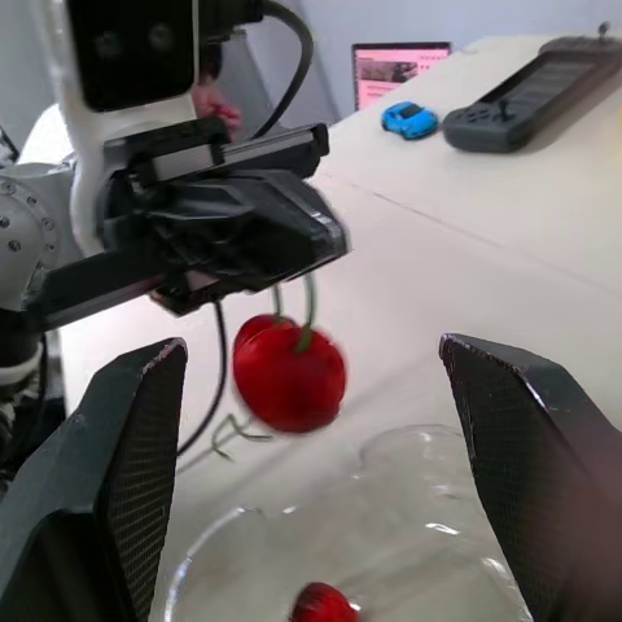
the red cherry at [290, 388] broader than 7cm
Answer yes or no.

no

